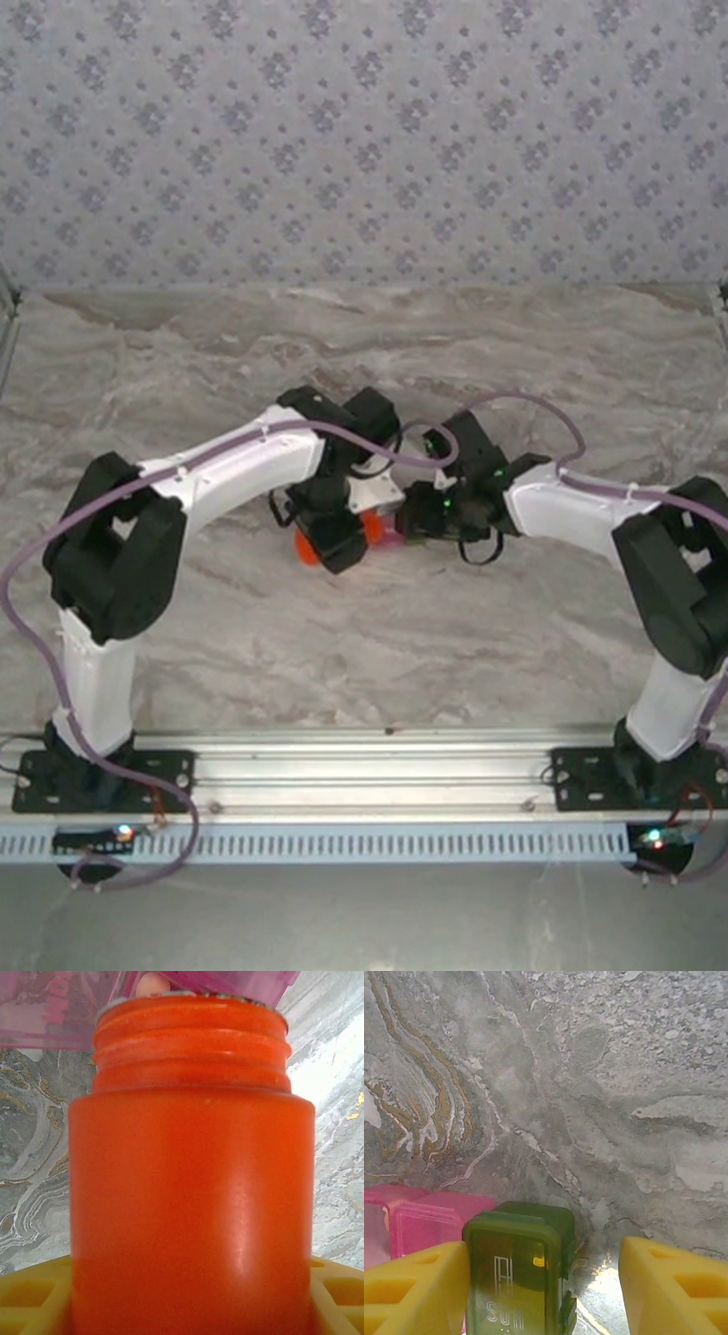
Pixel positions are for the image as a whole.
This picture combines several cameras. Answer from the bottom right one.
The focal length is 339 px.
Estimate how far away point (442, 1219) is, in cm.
10.4
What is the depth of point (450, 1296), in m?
0.078
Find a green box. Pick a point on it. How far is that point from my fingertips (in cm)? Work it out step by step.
Where the fingertips would meet: at (544, 1255), depth ≈ 9.3 cm
Green box: at (518, 1249), depth ≈ 8.8 cm
Forward = object depth − fingertip depth = 8.8 − 9.3 = -0.5 cm
Right of the fingertips ≈ -0.7 cm
Down from the fingertips ≈ -0.4 cm
Distance = √(forward² + right² + down²) = √((-0.5)² + (-0.7)² + (-0.4)²) = 0.9 cm
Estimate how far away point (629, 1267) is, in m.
0.084
